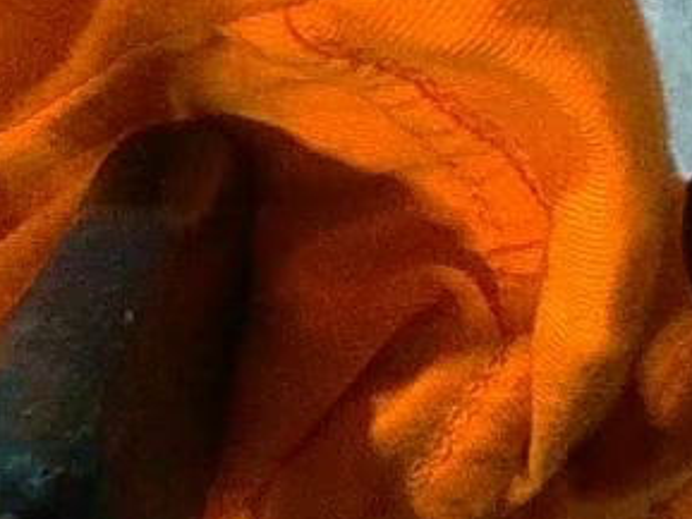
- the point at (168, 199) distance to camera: 3.2 in
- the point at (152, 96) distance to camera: 3.5 in
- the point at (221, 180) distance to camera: 3.4 in
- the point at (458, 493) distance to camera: 3.6 in
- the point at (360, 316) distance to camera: 3.7 in
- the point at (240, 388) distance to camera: 3.7 in
